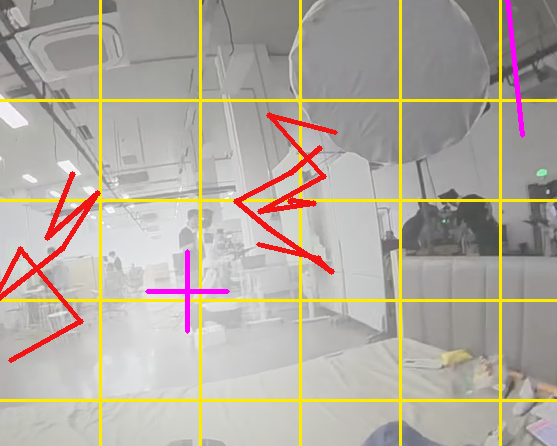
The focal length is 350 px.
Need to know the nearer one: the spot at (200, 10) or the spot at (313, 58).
spot at (313, 58)
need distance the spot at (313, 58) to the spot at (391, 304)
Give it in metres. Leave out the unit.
2.42
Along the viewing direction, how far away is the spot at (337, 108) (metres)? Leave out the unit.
1.52
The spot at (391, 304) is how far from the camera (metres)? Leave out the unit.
3.15
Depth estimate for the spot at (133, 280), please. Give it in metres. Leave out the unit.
6.72
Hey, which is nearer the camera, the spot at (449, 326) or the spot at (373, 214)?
spot at (449, 326)
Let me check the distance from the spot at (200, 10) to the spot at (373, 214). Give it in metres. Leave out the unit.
4.72
